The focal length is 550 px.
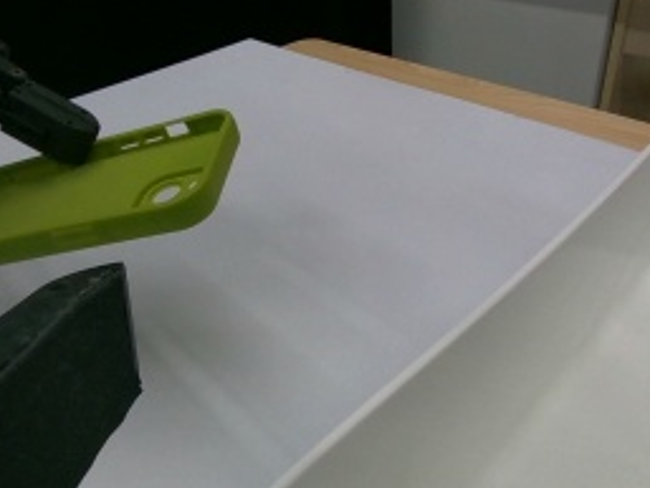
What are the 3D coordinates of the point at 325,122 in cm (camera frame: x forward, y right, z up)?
(49.9, 0.1, 11.0)

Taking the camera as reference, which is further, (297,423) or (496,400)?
(297,423)

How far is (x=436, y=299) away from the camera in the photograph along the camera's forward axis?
29.8cm

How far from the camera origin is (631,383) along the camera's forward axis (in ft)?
0.782

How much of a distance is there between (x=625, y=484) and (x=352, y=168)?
0.932ft

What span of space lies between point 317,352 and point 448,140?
24.4cm

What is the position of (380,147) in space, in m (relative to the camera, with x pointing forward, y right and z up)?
(0.449, 0.046, 0.079)

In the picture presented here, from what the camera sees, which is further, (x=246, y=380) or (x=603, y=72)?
(x=603, y=72)

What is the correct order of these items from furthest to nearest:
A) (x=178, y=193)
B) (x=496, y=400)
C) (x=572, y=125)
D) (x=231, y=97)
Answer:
(x=231, y=97), (x=572, y=125), (x=178, y=193), (x=496, y=400)

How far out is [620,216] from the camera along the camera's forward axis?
218 millimetres

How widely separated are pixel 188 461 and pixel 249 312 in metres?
0.091

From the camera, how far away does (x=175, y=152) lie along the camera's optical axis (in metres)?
0.258

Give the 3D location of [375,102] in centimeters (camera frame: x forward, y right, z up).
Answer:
(52.3, 4.9, 13.5)

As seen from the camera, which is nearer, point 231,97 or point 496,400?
point 496,400

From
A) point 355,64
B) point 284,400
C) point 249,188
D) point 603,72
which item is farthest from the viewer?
point 603,72

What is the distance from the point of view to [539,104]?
20.75 inches

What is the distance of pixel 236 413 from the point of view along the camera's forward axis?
253mm

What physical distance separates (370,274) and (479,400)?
0.146m

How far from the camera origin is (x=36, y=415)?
0.066 meters

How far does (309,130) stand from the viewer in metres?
0.490

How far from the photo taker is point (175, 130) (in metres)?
0.268

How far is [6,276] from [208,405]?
0.187 m

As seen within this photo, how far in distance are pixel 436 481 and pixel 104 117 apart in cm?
50.3
